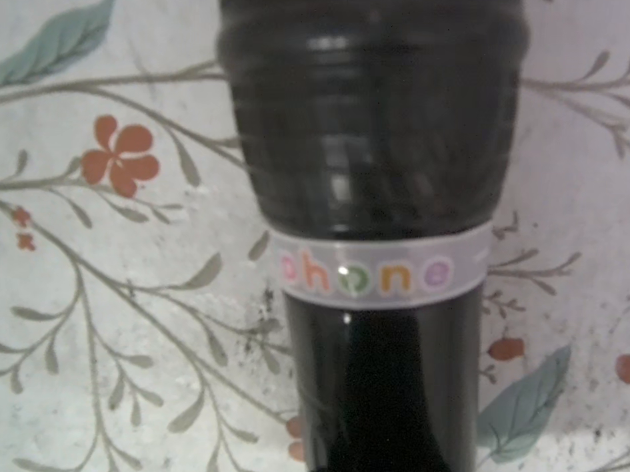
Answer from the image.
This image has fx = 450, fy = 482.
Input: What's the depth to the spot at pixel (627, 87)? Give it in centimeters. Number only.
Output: 8.7
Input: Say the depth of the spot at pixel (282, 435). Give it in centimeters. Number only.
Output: 11.1
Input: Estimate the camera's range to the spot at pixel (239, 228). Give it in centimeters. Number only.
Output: 10.3
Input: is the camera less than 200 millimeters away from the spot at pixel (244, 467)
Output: yep
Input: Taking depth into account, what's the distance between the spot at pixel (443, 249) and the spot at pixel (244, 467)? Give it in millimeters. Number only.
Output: 83
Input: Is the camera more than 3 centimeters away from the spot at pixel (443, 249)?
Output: yep
